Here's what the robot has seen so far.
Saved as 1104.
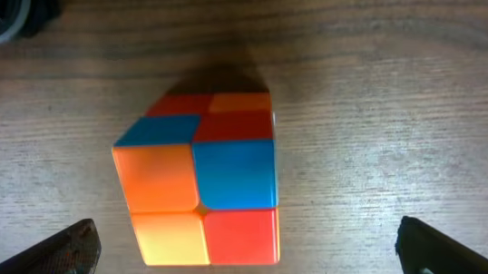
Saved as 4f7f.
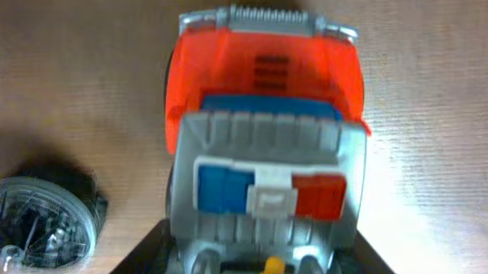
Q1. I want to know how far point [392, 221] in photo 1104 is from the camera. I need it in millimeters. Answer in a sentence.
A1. In camera coordinates, point [392, 221] in photo 1104 has a depth of 157mm.

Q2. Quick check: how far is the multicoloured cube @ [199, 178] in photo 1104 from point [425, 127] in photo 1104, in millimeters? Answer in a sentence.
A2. The multicoloured cube @ [199, 178] in photo 1104 and point [425, 127] in photo 1104 sit about 107mm from each other.

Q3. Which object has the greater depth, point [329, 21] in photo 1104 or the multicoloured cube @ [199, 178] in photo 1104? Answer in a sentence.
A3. Comparing how far point [329, 21] in photo 1104 and the multicoloured cube @ [199, 178] in photo 1104 are from the camera, the farther is point [329, 21] in photo 1104.

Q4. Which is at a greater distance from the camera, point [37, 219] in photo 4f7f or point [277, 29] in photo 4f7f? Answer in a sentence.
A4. Between point [37, 219] in photo 4f7f and point [277, 29] in photo 4f7f, the greater distance from the camera belongs to point [37, 219] in photo 4f7f.

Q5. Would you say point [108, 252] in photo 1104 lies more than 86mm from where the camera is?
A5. yes

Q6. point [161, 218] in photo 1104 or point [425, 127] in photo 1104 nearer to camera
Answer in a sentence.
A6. Between point [161, 218] in photo 1104 and point [425, 127] in photo 1104, the lens is nearest to point [161, 218] in photo 1104.

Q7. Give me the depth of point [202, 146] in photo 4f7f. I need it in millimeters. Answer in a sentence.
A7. Along the camera's viewing axis, point [202, 146] in photo 4f7f is 65mm out.

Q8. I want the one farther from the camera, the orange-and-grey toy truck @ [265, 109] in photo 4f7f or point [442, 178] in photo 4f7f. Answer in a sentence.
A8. Depth comparison of the orange-and-grey toy truck @ [265, 109] in photo 4f7f and point [442, 178] in photo 4f7f: the farther is point [442, 178] in photo 4f7f.

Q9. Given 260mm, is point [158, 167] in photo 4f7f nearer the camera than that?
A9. yes

